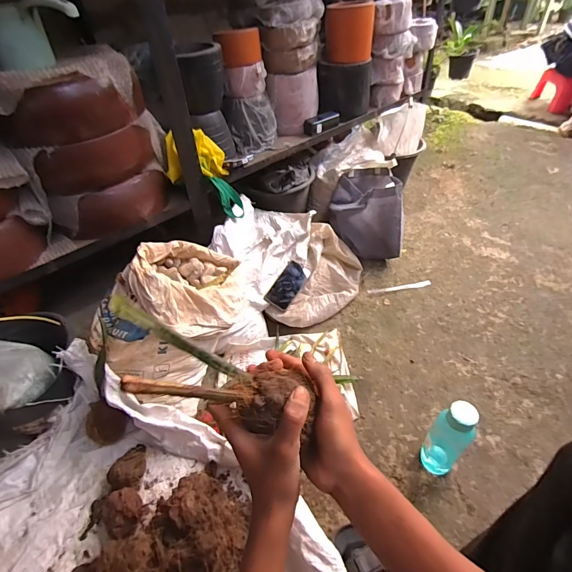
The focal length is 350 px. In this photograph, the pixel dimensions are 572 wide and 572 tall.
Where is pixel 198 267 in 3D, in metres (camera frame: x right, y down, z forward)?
(-0.236, -0.049, 0.948)

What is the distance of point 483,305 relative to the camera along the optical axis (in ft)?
3.472

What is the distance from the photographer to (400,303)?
3.540 ft

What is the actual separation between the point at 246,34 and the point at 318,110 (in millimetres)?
365

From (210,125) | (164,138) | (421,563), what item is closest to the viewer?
(421,563)

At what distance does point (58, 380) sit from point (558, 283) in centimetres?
141.0

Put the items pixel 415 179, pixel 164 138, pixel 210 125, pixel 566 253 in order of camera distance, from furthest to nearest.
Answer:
1. pixel 415 179
2. pixel 566 253
3. pixel 210 125
4. pixel 164 138

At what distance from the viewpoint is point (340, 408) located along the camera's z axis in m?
0.337

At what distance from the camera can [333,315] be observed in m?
1.051

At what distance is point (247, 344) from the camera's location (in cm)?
97.2

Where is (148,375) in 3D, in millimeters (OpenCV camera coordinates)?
(-301, 196, 769)

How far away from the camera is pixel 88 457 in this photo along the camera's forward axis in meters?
0.760

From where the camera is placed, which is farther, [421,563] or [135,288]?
[135,288]

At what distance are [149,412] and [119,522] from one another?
0.655 feet

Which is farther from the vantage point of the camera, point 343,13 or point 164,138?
point 343,13

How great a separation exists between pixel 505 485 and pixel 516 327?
44.5cm

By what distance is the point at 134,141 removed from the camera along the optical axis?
866 millimetres

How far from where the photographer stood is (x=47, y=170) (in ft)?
2.502

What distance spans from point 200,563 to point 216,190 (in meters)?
0.858

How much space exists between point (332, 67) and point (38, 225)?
104.6 cm

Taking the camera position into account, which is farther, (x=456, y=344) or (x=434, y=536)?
(x=456, y=344)

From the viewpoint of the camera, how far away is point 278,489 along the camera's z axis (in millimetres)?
315

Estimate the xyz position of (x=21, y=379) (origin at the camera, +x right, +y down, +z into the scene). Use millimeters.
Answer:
(-533, 188, 708)
